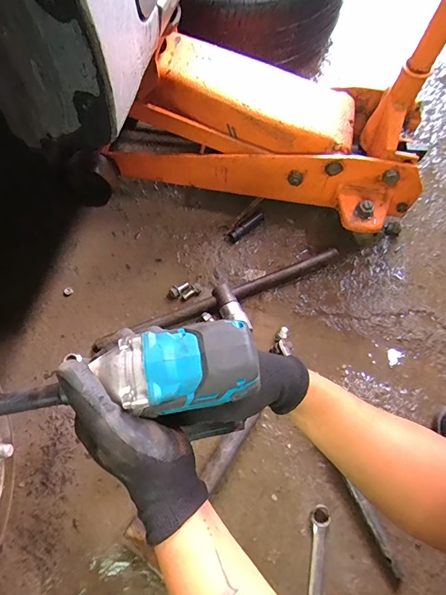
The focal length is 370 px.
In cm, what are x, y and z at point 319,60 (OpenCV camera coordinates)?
(23.8, -58.1, 89.6)

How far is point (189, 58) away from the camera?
0.59m

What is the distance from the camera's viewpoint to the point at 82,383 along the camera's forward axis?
0.827 feet

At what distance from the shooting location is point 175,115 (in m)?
0.61

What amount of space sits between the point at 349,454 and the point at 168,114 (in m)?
0.57

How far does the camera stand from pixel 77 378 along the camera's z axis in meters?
0.25

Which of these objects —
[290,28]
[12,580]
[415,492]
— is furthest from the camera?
[290,28]

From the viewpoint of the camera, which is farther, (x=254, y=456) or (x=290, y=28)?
(x=290, y=28)

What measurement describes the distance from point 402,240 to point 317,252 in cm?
16.3

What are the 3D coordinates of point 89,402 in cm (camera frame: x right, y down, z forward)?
(-9.1, 7.2, 24.9)

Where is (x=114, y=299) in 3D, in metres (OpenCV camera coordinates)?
(-0.200, 0.003, 0.670)

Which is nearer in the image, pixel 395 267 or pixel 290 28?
pixel 395 267

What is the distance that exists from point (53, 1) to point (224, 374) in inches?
10.41

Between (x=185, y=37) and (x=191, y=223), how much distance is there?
0.31m

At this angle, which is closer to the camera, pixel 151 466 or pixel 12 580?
pixel 151 466

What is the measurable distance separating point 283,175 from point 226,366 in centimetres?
49.2

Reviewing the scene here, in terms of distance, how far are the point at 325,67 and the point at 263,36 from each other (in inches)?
9.87

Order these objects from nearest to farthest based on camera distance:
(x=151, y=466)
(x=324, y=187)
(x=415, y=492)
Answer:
(x=151, y=466) → (x=415, y=492) → (x=324, y=187)

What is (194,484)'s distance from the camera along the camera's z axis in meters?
0.29

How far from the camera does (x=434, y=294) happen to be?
0.67m

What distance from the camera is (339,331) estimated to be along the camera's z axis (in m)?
0.65

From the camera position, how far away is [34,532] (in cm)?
52.6

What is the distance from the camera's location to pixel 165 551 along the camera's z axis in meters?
0.26
